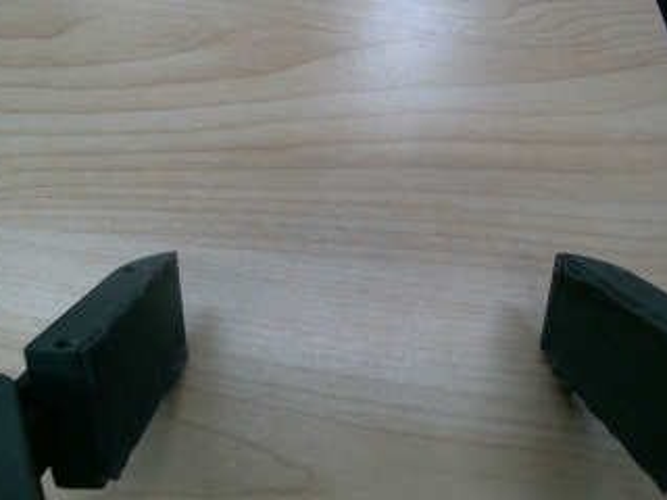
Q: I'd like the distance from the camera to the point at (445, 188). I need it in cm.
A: About 12.3 cm.
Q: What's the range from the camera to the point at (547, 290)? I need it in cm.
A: The depth is 10.9 cm.
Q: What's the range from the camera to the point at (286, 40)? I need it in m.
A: Roughly 0.151 m.
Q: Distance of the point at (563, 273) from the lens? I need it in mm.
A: It's 84 mm away.
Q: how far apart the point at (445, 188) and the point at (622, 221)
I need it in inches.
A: About 1.8 in, straight-line.
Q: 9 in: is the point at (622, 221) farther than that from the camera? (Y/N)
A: N.
